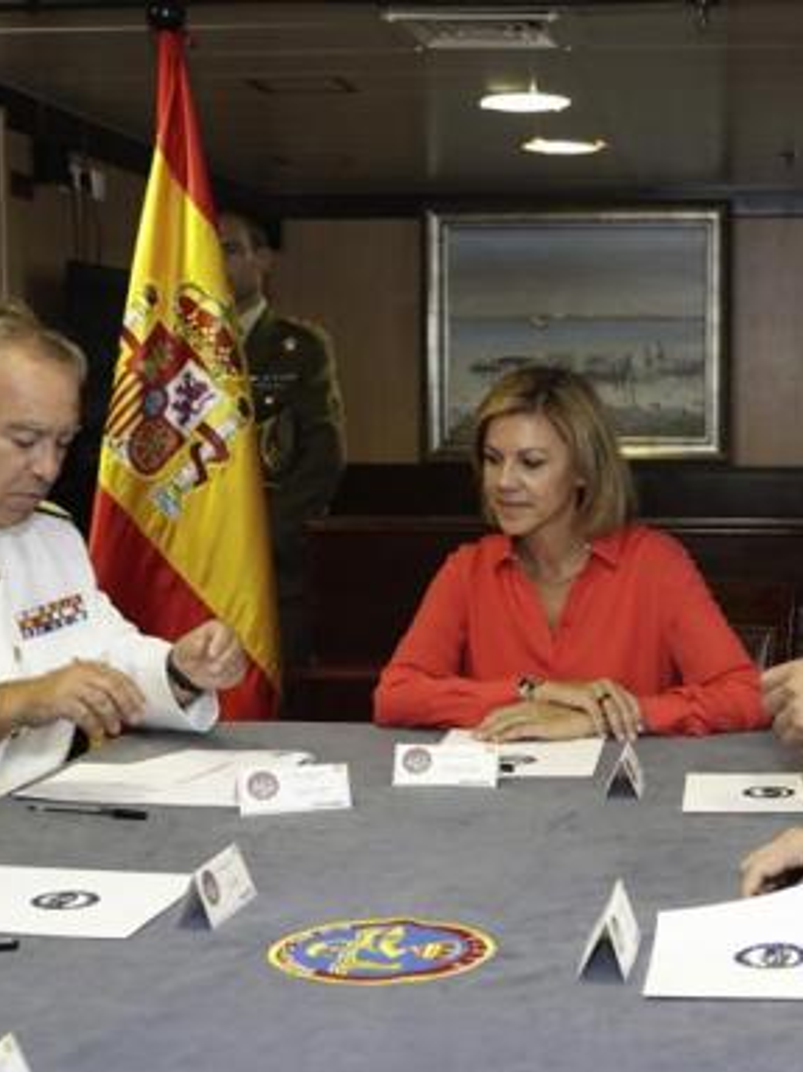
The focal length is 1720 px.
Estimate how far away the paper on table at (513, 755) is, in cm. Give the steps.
Endpoints: (442, 740), (604, 748)
Physical size: about 24.3 cm
Apparent size = sqrt((604 - 442)^2 + (748 - 740)^2) = 162 px
Distance = focal length * physical size / apparent size = 1720 * 24.3 / 162 = 258.0 cm
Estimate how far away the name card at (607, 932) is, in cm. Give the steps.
Endpoints: (619, 879), (588, 979)
Physical size: about 9.5 cm
Apparent size = sqrt((619 - 588)^2 + (979 - 879)^2) = 105 px
Distance = focal length * physical size / apparent size = 1720 * 9.5 / 105 = 155.6 cm
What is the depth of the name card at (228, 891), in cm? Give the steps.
Endpoints: (197, 909), (251, 871)
Physical size: about 6.6 cm
Apparent size = sqrt((251 - 197)^2 + (909 - 871)^2) = 66 px
Distance = focal length * physical size / apparent size = 1720 * 6.6 / 66 = 172.0 cm
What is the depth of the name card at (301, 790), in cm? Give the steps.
Endpoints: (235, 793), (350, 785)
Physical size: about 15.1 cm
Apparent size = sqrt((350 - 235)^2 + (793 - 785)^2) = 115 px
Distance = focal length * physical size / apparent size = 1720 * 15.1 / 115 = 225.8 cm
